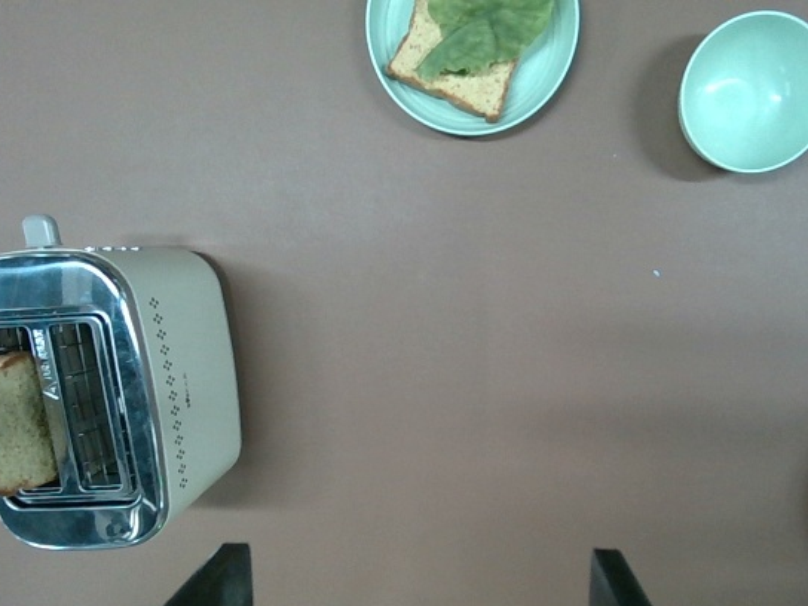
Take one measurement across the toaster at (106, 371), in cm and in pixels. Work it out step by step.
Actual size ≈ 25.2 cm
Edges: (93, 246), (126, 546)
Apparent size = √((126 − 93)² + (546 − 246)²) = 302 px
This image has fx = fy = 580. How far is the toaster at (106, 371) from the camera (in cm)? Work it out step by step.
Depth = focal length × actual size ÷ apparent size = 580 × 25.2 ÷ 302 = 48.4 cm
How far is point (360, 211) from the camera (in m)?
0.592
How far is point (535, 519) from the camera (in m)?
0.647
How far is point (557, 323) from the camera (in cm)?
60.5
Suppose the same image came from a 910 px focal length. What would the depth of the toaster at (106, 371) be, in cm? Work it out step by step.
Depth = focal length × actual size ÷ apparent size = 910 × 25.2 ÷ 302 = 75.9 cm
